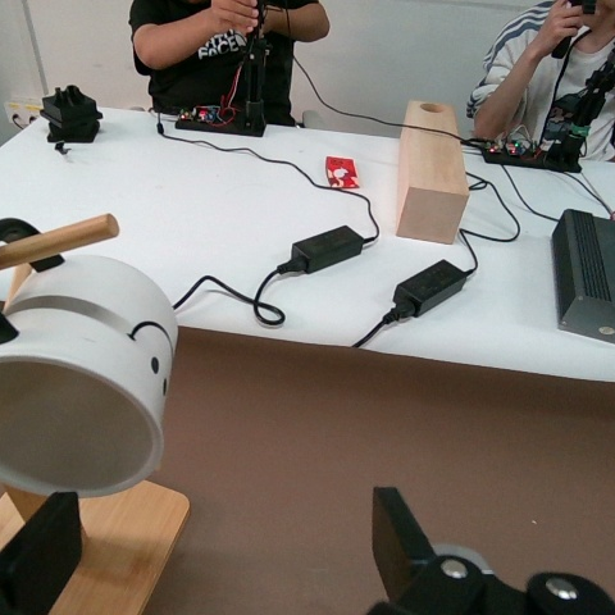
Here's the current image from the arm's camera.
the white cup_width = 7.9 centimeters
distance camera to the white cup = 23.8 centimeters
